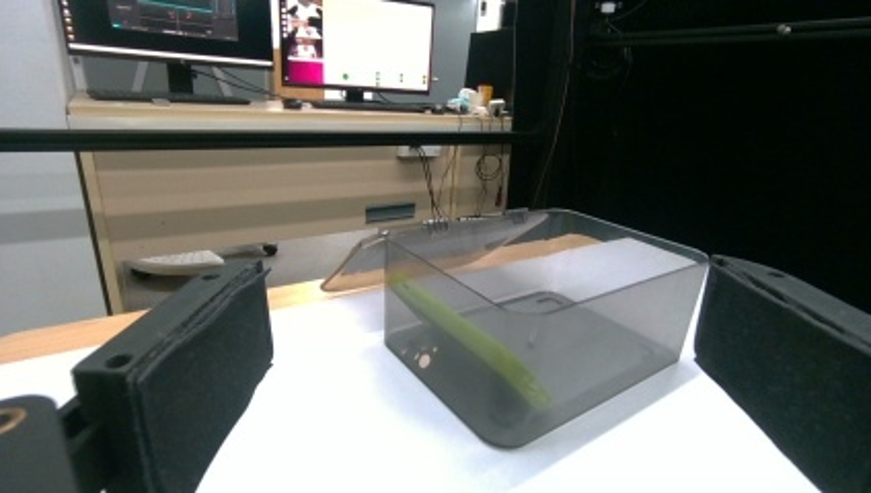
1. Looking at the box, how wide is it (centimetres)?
25.1
